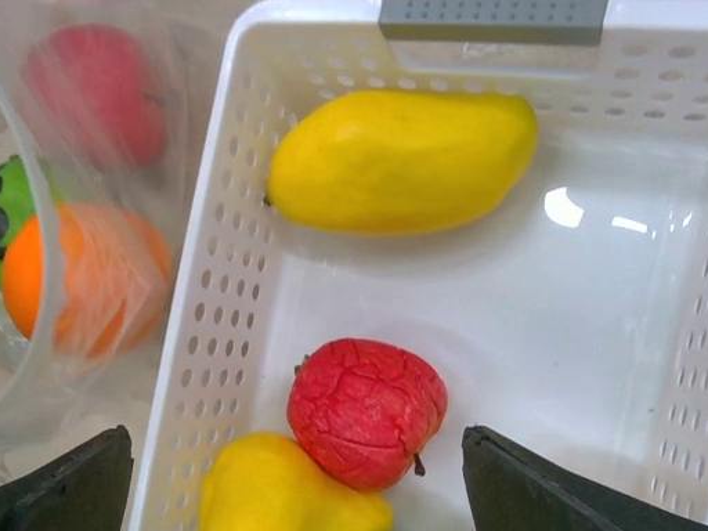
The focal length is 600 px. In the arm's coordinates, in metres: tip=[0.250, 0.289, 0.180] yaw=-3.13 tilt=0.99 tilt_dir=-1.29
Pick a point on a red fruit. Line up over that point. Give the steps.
Red fruit: pixel (368, 397)
Where the gripper would land: (392, 433)
Gap right in the image: about -0.010 m
Gap up in the image: about 0.014 m
Image right, in the arm's axes = (cos(yaw), sin(yaw)) = (cos(-3.13), sin(-3.13)) = (-1.000, -0.012)
Image up, in the arm's axes = (-sin(yaw), cos(yaw)) = (0.012, -1.000)
Move = gap right * image right + gap up * image up = -0.010 * (-1.000, -0.012) + 0.014 * (0.012, -1.000) = (0.010, -0.014) m
Goal = tip + move = (0.250, 0.289) + (0.010, -0.014) = (0.260, 0.275) m
Length of the move = sqrt(0.010^2 + (-0.014)^2) = 0.017 m
Already lined up (within 0.02 m)? 0.017 < 0.02, so yes
